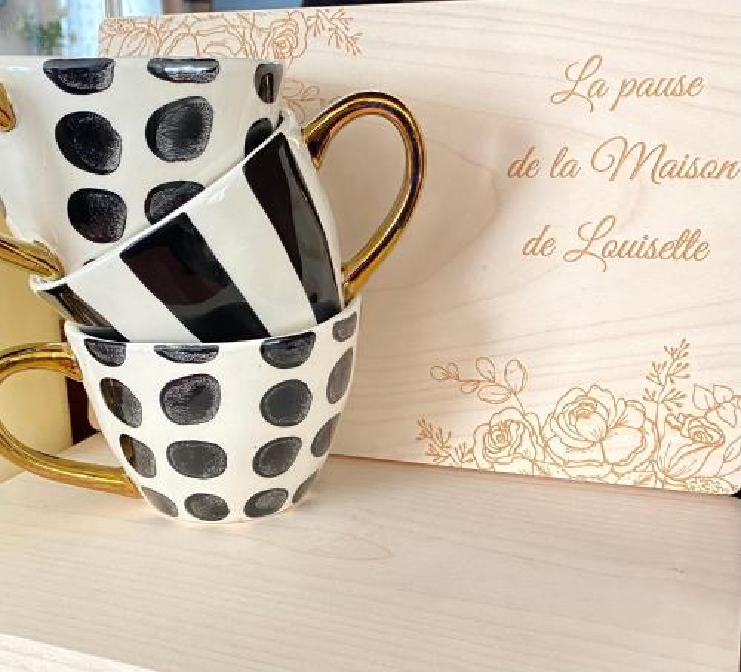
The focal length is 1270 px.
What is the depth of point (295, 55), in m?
0.478
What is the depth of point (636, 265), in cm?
45.3
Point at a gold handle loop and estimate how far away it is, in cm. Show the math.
Location: (406, 191)
Edge pixels: (359, 290), (368, 92)
Span in pixels = √((368 - 359)² + (290 - 92)²) = 198 px
True span ≈ 6.8 cm
Distance = focal length × true span / span in pixels = 1270 × 6.8 / 198 = 43.6 cm
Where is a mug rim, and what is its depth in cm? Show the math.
Location: (221, 345)
Edge pixels: (67, 339), (357, 330)
Span in pixels = √((357 - 67)² + (339 - 330)²) = 290 px
True span ≈ 9.6 cm
Distance = focal length × true span / span in pixels = 1270 × 9.6 / 290 = 42.0 cm
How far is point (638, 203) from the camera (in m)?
0.450
